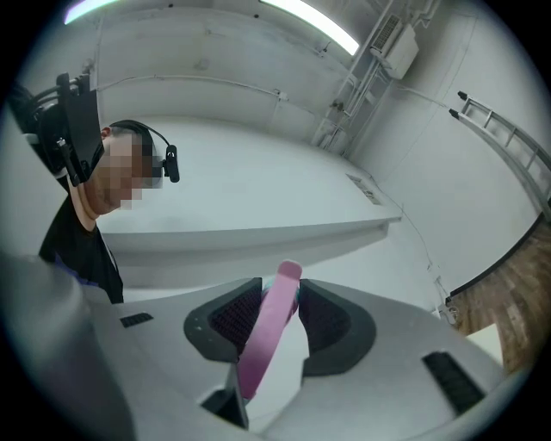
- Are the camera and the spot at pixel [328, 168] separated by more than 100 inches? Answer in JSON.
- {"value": false}
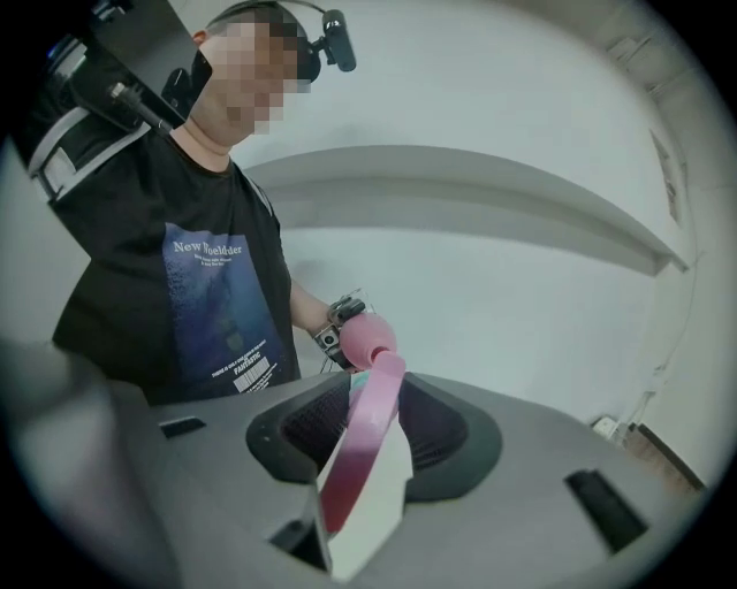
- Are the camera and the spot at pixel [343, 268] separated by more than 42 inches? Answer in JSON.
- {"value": false}
